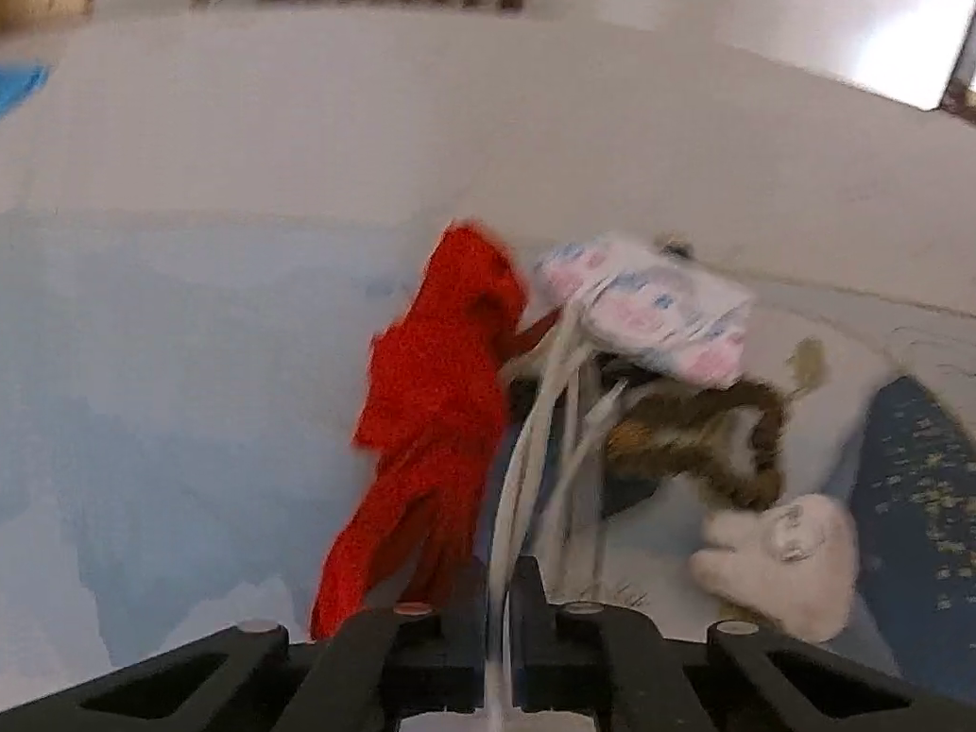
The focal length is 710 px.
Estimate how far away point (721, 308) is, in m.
0.30
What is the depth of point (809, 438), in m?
0.27
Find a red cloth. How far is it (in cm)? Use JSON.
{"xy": [431, 425], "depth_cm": 21.8}
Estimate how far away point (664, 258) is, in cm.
32.4
